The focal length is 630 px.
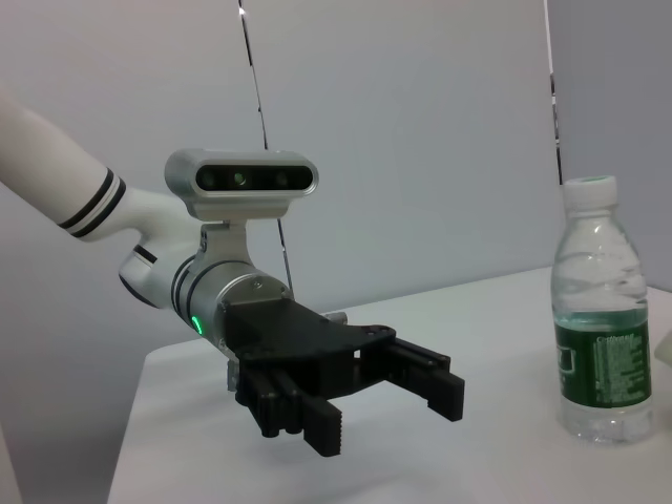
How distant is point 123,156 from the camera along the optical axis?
0.788 meters

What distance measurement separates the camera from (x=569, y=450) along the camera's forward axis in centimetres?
43.3

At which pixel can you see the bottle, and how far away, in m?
(601, 316), 0.411 m

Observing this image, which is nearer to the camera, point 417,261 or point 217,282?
point 217,282

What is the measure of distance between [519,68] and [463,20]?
0.327 feet

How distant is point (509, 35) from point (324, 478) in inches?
25.27

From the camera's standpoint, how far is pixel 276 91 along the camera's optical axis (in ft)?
2.647

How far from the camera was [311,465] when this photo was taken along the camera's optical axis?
0.464 m

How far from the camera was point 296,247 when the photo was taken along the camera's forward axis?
2.782 ft

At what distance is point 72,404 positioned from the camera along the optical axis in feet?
2.704

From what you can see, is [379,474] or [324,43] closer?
[379,474]

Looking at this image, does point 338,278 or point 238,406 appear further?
point 338,278

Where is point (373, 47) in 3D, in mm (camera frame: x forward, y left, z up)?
(818, -38, 264)

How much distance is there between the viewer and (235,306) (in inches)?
15.94

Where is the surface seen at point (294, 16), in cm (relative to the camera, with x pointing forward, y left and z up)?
(79.5, 6.0, 29.5)

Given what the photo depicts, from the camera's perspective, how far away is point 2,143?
1.425 ft

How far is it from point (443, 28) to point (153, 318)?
530 millimetres

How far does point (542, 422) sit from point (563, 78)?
0.530m
